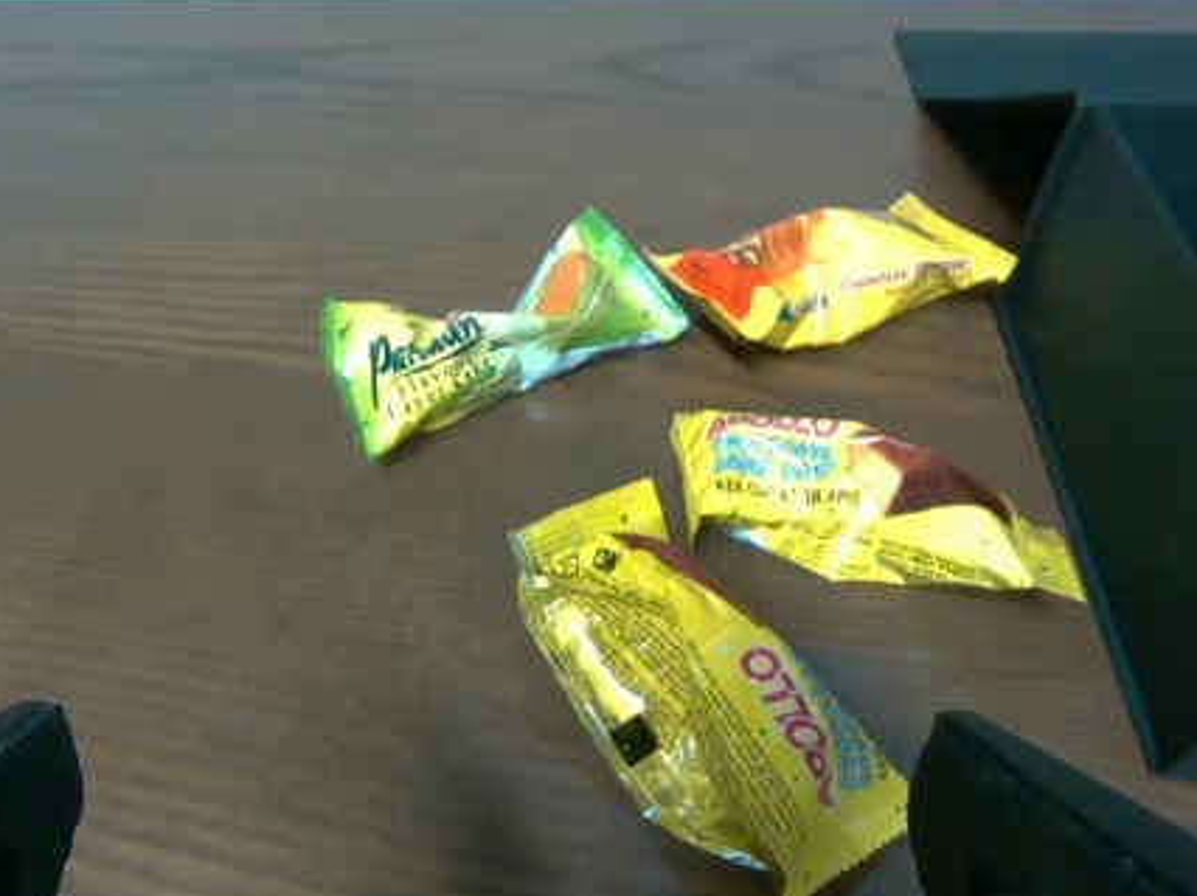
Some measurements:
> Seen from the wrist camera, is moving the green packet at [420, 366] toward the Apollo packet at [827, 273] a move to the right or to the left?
right
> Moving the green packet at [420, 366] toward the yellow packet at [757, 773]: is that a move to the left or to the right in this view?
right
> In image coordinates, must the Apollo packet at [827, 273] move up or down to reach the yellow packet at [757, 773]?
down
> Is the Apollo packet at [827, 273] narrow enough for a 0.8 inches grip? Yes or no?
No.
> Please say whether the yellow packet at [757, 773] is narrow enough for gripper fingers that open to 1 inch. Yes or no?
No.
